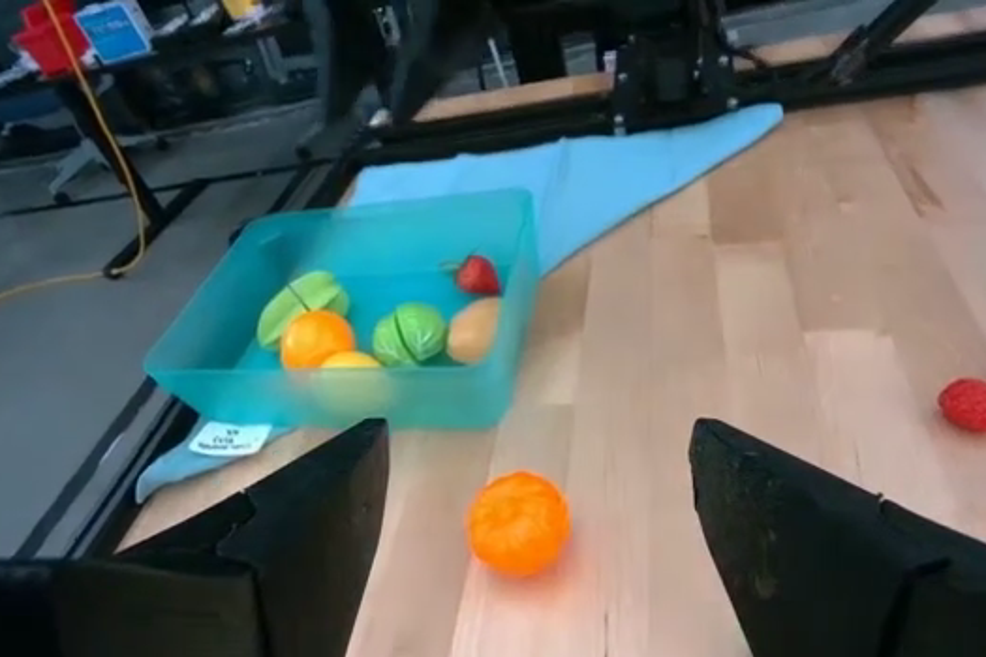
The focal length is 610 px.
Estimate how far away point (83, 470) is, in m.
1.742
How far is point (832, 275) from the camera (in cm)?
40.7
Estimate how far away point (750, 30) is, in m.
0.733
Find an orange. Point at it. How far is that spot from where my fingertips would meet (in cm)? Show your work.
Where the fingertips would meet: at (544, 450), depth ≈ 11.0 cm
Orange: at (517, 520), depth ≈ 28.9 cm
Forward = object depth − fingertip depth = 28.9 − 11.0 = 17.9 cm
Right of the fingertips ≈ 0.4 cm
Down from the fingertips ≈ 6.5 cm
Total distance = √(forward² + right² + down²) = √(17.9² + 0.4² + 6.5²) = 19.0 cm
